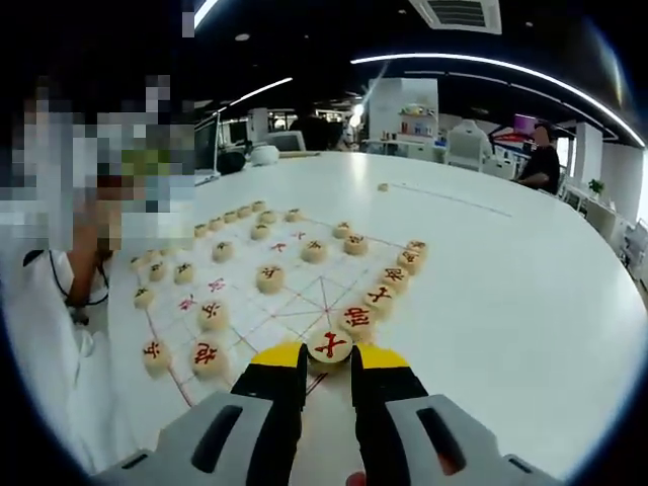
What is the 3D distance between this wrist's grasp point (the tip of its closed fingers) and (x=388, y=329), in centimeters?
3.7

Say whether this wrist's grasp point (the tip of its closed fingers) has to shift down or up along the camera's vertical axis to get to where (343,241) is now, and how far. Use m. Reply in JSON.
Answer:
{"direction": "up", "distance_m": 0.059}

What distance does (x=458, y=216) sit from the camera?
1.049 ft

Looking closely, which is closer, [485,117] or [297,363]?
[297,363]

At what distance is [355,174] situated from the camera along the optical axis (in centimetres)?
59.1

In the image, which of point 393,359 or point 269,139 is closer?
point 393,359

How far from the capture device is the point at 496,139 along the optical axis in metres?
3.505

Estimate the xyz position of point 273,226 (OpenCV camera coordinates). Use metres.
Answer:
(-0.079, -0.027, 0.304)

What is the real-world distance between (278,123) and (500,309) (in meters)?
5.793

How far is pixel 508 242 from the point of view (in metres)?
0.237

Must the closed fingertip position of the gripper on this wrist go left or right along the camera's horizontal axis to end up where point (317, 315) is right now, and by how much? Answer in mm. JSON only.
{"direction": "left", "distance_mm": 20}

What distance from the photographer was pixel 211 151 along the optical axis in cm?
69.6

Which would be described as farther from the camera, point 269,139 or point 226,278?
point 269,139

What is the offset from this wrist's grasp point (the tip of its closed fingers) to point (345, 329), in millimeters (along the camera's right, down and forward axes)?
(0, 1, 6)

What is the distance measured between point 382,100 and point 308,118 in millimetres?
3611

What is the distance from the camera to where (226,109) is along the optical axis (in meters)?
4.437

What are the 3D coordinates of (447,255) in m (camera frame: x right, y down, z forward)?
(0.138, 0.013, 0.221)

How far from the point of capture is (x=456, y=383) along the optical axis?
9.7 centimetres

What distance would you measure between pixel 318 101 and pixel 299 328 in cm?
568.4

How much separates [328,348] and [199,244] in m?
0.247

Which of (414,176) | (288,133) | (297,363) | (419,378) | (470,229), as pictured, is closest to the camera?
(297,363)

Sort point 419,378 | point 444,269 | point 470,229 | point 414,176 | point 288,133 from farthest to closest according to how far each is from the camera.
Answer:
point 288,133 → point 414,176 → point 470,229 → point 444,269 → point 419,378

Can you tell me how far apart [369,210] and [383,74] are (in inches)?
213.51

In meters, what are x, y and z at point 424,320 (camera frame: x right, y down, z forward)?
(0.075, 0.059, 0.147)

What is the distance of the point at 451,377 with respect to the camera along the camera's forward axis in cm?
10.2

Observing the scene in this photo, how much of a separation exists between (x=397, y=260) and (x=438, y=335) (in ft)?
0.302

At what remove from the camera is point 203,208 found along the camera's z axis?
0.416m
